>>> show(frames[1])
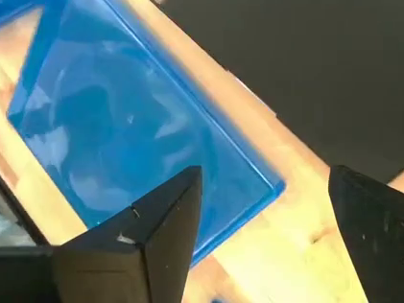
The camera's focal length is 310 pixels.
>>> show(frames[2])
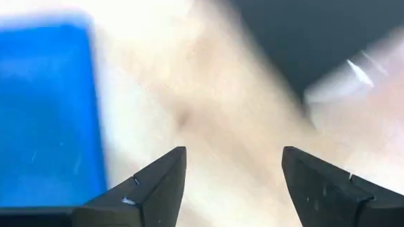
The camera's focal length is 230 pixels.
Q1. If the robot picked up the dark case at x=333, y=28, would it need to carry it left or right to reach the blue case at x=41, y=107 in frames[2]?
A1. left

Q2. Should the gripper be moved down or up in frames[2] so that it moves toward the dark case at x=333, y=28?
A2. up

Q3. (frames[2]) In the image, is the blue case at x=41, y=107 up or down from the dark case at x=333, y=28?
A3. down

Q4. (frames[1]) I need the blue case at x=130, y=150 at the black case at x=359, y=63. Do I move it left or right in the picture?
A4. right

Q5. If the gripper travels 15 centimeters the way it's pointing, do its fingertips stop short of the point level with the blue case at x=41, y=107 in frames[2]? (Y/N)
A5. N

